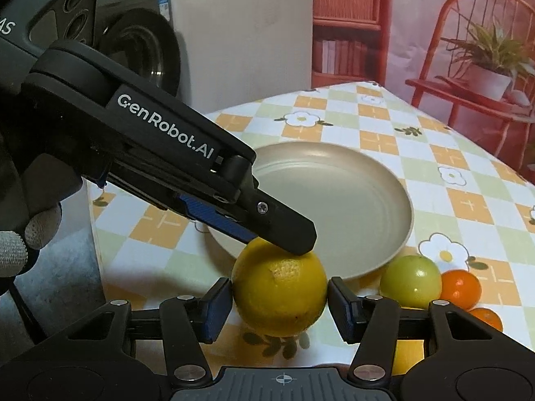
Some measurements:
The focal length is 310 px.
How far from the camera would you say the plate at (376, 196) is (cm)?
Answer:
Depth: 30.7 cm.
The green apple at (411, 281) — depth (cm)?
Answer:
I'd say 19.4 cm.
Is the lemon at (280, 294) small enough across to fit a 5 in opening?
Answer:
Yes.
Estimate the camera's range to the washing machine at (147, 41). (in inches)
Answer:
38.1 in.
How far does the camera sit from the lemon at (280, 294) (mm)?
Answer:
About 127 mm.
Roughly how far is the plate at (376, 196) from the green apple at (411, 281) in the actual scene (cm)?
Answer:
Roughly 13.0 cm in a straight line.
